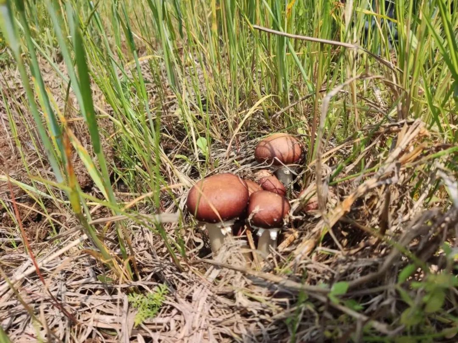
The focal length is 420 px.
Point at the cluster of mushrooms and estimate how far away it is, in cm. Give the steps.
Pixel: (248, 196)
Edge pixels: (208, 233), (302, 148)
Size in pixels = sqrt((302 - 208)^2 + (233 - 148)^2) = 127 px
Real size: about 12.4 cm
Distance from the camera = focal length * real size / size in pixels = 420 * 12.4 / 127 = 41.0 cm
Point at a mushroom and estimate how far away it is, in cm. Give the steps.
Pixel: (218, 205)
Edge pixels: (211, 250), (224, 172)
Size in pixels = sqrt((224 - 211)^2 + (250 - 172)^2) = 79 px
Real size: about 7.6 cm
Distance from the camera = focal length * real size / size in pixels = 420 * 7.6 / 79 = 40.4 cm
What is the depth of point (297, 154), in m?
0.475
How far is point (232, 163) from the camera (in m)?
0.556
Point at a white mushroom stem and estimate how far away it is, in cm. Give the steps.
Pixel: (218, 233)
Edge pixels: (211, 250), (227, 220)
Size in pixels = sqrt((227 - 211)^2 + (250 - 220)^2) = 34 px
Real size: about 3.5 cm
Distance from the camera = focal length * real size / size in pixels = 420 * 3.5 / 34 = 43.2 cm
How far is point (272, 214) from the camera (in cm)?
39.7
